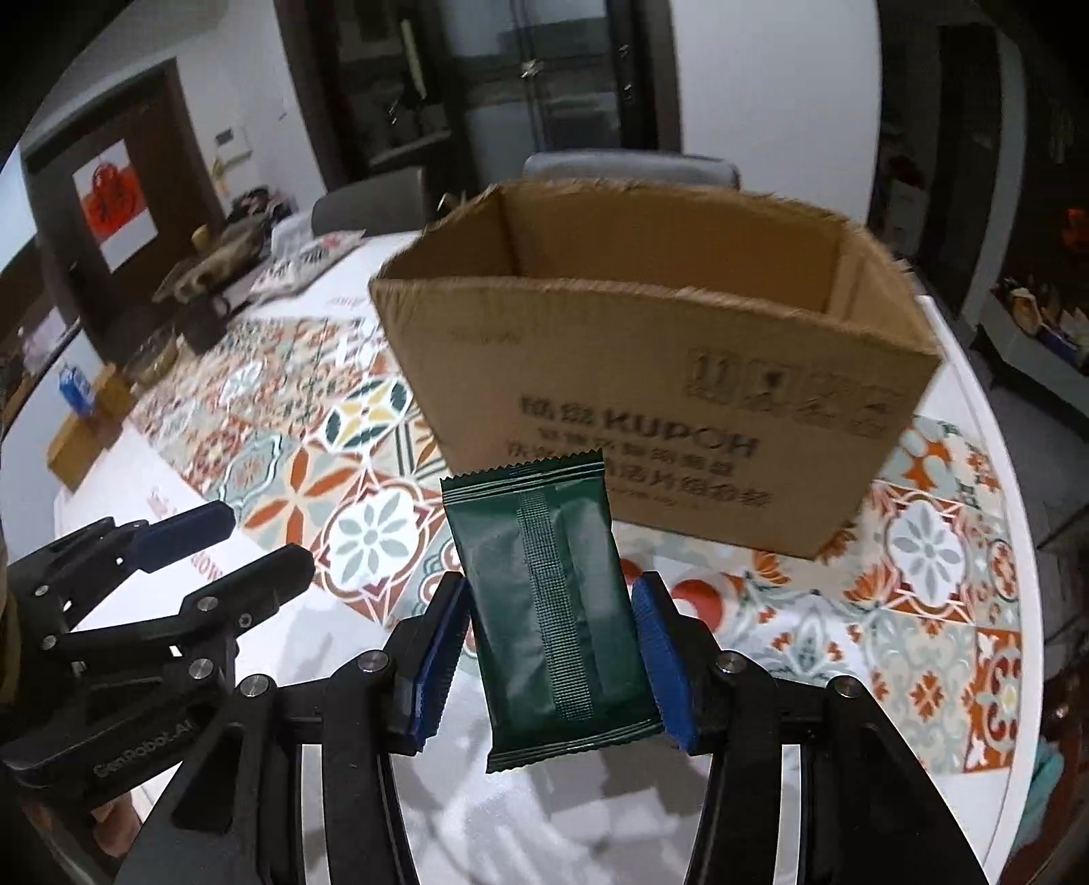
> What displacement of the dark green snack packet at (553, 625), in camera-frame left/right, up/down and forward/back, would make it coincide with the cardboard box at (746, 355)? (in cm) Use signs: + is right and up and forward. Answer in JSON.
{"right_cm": 6.3, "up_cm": 8.0, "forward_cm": 1.2}
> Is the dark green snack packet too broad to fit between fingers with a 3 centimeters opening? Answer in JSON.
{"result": true}
